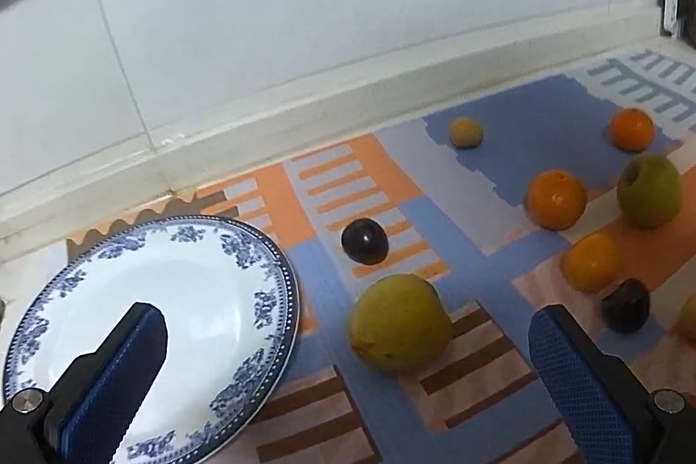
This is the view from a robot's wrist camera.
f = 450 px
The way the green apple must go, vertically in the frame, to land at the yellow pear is down.
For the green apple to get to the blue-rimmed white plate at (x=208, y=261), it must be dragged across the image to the left.
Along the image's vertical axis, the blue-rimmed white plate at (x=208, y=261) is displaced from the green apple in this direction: down.
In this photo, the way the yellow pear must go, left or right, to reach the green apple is right.
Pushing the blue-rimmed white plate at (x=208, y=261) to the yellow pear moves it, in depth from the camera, closer
